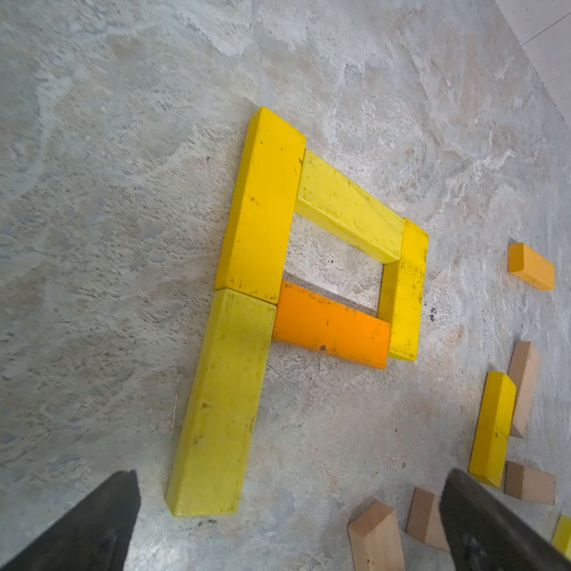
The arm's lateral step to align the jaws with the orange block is 23 millimetres right.
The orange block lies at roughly 172 millimetres from the camera.
